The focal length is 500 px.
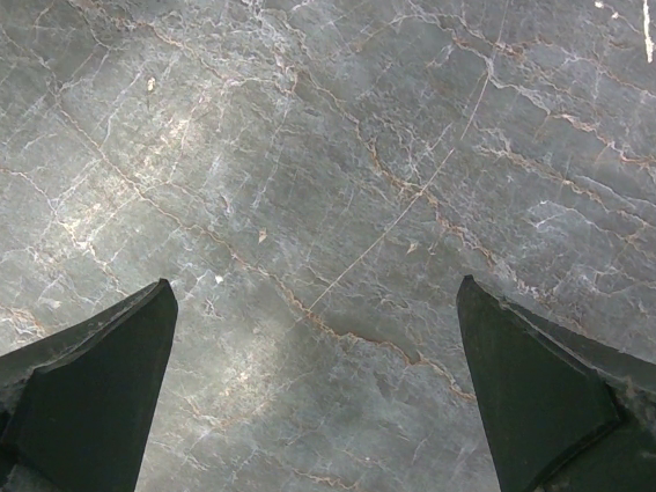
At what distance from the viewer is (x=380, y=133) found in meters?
0.189

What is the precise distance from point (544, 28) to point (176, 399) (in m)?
0.201

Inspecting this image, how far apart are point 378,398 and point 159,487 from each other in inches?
3.82

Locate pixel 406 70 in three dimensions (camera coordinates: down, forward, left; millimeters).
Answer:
(-66, 186, -30)

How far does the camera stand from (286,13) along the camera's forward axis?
7.36 inches

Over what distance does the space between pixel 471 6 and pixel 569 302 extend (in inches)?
4.61

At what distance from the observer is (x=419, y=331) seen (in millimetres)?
194

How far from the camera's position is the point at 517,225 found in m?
0.189

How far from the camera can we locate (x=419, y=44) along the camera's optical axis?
0.609 feet

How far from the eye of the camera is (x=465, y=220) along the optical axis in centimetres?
19.0

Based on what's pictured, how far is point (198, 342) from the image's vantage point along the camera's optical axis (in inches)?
7.80

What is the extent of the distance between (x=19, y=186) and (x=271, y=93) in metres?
0.108

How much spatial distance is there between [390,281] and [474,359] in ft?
0.206

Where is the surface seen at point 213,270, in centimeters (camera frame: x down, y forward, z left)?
(0.9, 19.6, 4.5)

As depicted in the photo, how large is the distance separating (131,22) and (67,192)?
7.1cm

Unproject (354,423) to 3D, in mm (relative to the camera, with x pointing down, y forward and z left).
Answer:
(69, 198, -10)

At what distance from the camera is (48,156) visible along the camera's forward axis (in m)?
0.195

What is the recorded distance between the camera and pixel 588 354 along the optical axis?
0.295 ft
